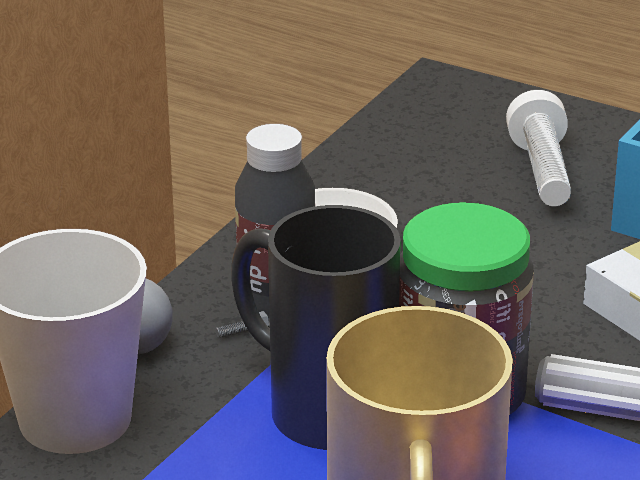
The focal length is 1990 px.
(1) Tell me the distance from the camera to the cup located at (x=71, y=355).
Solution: Approximately 0.975 m.
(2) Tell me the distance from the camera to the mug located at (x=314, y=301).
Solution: Approximately 0.972 m.
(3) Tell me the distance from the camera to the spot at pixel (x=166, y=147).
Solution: Approximately 1.570 m.
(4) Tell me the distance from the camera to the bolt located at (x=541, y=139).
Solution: Approximately 1.237 m.
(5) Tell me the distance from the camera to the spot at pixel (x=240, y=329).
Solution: Approximately 1.103 m.
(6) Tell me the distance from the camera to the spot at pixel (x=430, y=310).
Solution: Approximately 0.953 m.
